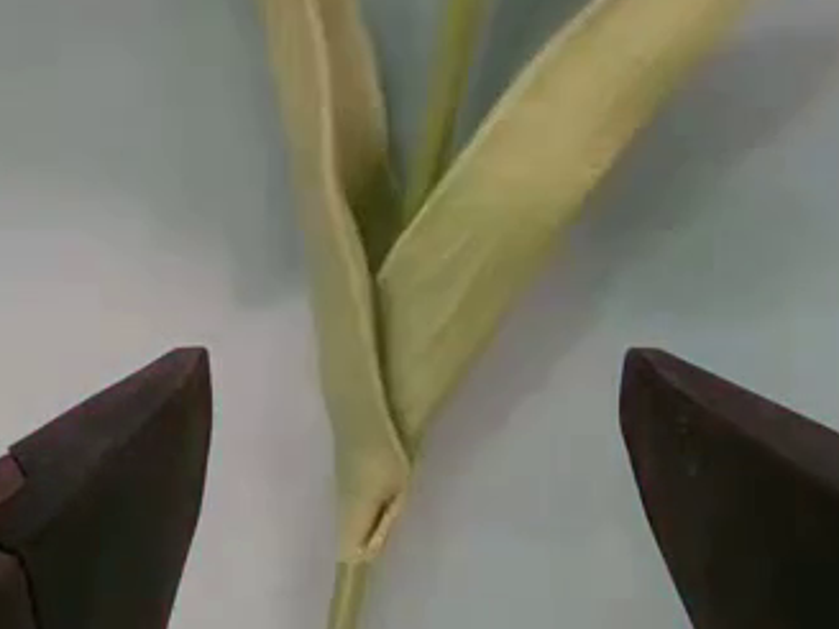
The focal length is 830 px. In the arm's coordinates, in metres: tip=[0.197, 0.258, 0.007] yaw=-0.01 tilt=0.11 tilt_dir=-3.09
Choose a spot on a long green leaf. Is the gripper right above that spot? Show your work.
Long green leaf: pixel (576, 108)
Going straight down, the gripper lands at: (428, 376)
Gap right in the image ≈ 0.017 m
Gap up in the image ≈ 0.038 m
Image right, in the arm's axes = (cos(yaw), sin(yaw)) = (cos(-0.01), sin(-0.01)) = (1.000, -0.010)
Image up, in the arm's axes = (-sin(yaw), cos(yaw)) = (0.010, 1.000)
Move = gap right × image right + gap up × image up = 0.017 × (1.000, -0.010) + 0.038 × (0.010, 1.000) = (0.017, 0.038) m
New position = tip + move = (0.197, 0.258) + (0.017, 0.038) = (0.214, 0.296) m
Distance to move = √(0.017² + 0.038²) = 0.042 m
Lined up (within 0.02 m)? 0.042 ≥ 0.02, so no
